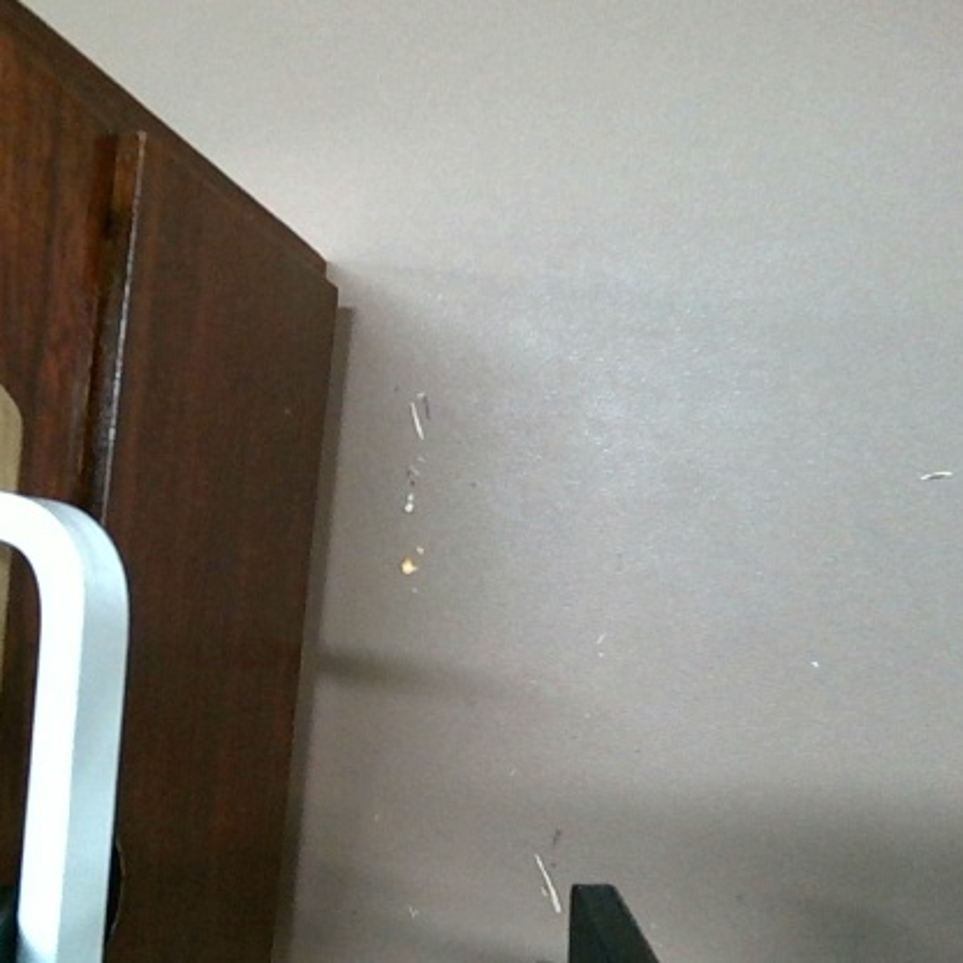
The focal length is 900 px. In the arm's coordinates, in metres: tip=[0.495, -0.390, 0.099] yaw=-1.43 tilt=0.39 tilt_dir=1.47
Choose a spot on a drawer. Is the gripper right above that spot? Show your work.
Drawer: at (221, 697)
Going straight down, the gripper lands at: (470, 773)
Offset right in the picture ≈ -0.047 m
Offset up in the picture ≈ 0.030 m
Picture right, in the arm's axes = (cos(yaw), sin(yaw)) = (cos(-1.43), sin(-1.43)) = (0.140, -0.990)
Picture up, in the arm's axes = (-sin(yaw), cos(yaw)) = (0.990, 0.140)
Move = offset right * picture right + offset up * picture up = -0.047 * (0.140, -0.990) + 0.030 * (0.990, 0.140) = (0.023, 0.051) m
Target = tip + move = (0.495, -0.390) + (0.023, 0.051) = (0.518, -0.339) m
Length of the move = sqrt(0.023^2 + 0.051^2) = 0.056 m
Lined up (within 0.02 m)? 0.056 >= 0.02, so no
